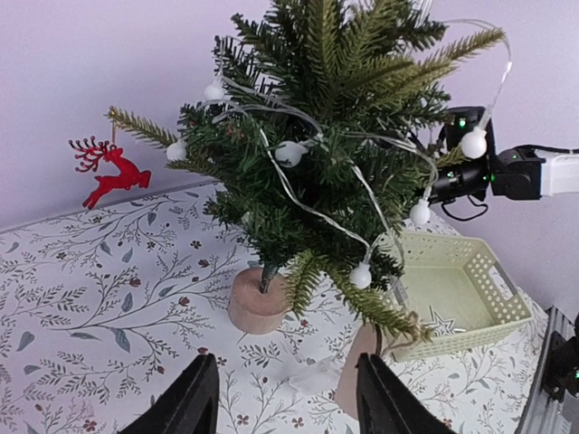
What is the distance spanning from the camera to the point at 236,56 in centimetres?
21.3

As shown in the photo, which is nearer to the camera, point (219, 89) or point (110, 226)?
point (219, 89)

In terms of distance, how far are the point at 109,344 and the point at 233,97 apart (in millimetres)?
307

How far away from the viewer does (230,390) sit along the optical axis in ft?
1.003

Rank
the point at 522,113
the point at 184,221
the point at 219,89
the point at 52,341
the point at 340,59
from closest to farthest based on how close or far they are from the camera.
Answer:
the point at 340,59 < the point at 219,89 < the point at 52,341 < the point at 184,221 < the point at 522,113

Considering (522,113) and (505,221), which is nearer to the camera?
(522,113)

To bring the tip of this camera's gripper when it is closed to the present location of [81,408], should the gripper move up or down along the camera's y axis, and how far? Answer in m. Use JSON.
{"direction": "down", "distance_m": 0.156}

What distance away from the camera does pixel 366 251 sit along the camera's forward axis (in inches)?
8.04

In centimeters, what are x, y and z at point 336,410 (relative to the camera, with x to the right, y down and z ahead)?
(5.9, 23.7, 31.3)

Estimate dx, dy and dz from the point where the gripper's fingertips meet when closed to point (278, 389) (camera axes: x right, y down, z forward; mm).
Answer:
(-10, 155, 228)

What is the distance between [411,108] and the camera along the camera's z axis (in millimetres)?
218

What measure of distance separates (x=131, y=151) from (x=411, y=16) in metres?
0.462

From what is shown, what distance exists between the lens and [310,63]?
7.56 inches

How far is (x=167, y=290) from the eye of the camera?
0.387m

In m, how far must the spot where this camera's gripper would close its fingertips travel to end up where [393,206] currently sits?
0.129

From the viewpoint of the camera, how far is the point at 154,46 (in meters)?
0.387

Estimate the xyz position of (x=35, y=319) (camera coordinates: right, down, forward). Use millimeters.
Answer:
(-315, 134, 282)

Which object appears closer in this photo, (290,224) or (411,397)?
(411,397)

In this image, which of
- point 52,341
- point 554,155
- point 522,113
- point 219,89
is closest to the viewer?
point 219,89

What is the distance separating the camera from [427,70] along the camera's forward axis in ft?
0.508

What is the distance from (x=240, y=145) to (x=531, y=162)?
14.79 inches

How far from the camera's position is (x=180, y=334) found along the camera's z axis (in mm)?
344

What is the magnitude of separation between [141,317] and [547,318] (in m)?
0.853

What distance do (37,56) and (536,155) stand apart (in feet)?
2.257

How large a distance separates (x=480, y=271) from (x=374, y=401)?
0.610 m

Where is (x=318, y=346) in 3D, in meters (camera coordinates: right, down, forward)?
(0.043, 0.178, 0.382)

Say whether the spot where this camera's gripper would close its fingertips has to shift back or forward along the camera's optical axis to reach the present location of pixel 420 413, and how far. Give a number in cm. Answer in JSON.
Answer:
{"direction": "back", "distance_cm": 3.7}
